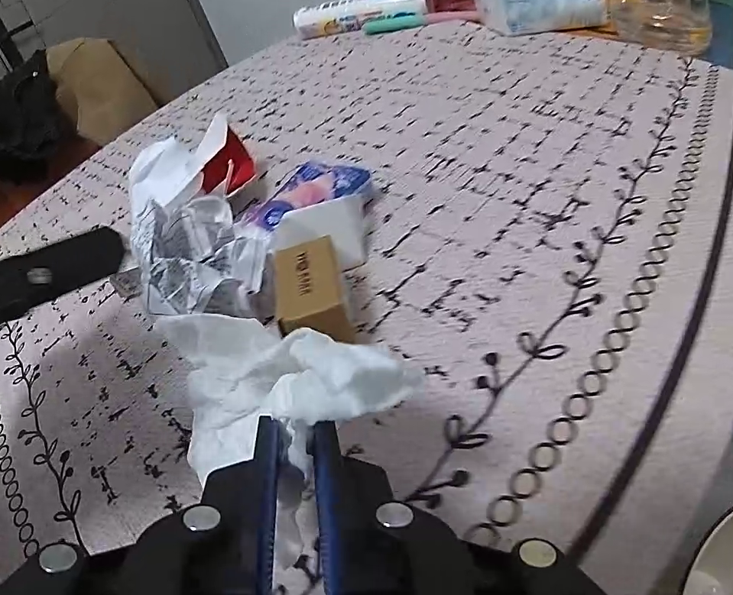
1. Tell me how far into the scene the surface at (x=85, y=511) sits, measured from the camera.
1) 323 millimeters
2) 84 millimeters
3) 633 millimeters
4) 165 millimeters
4
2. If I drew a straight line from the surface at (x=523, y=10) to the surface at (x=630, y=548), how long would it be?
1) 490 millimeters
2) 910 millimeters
1
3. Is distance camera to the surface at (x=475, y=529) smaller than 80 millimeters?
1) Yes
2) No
2
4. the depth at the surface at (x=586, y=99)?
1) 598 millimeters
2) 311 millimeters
2
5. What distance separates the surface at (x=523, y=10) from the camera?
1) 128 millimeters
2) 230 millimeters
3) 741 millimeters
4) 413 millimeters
4
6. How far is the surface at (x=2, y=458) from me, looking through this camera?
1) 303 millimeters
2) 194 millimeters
2
